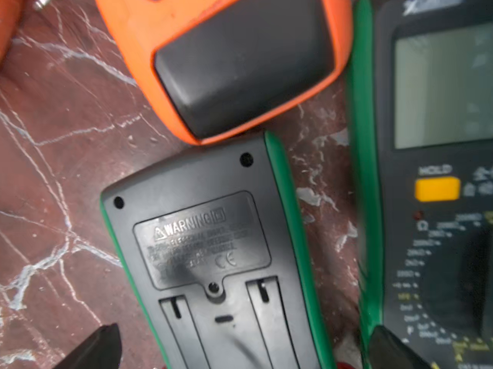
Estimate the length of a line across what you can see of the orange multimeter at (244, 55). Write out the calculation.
Physical size ≈ 7.6 cm
Opposite edges: (122, 55), (348, 55)
Size in pixels = 348 - 122 = 226 px
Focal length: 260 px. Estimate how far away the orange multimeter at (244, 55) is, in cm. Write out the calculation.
Depth = focal length · physical size / size in pixels = 260 · 7.6 / 226 = 8.7 cm
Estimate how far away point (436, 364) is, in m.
0.11
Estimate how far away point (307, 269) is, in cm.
10.7
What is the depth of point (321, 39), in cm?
8.1
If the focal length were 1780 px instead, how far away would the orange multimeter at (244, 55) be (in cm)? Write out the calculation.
Depth = focal length · physical size / size in pixels = 1780 · 7.6 / 226 = 59.9 cm
